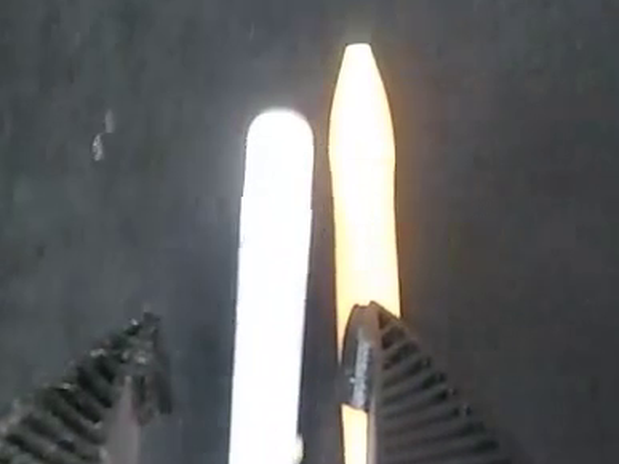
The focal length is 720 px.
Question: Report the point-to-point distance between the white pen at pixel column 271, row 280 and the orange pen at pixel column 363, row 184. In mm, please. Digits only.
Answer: 23

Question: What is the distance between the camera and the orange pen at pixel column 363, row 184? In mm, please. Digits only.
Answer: 129

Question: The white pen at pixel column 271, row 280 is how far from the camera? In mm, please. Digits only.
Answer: 125

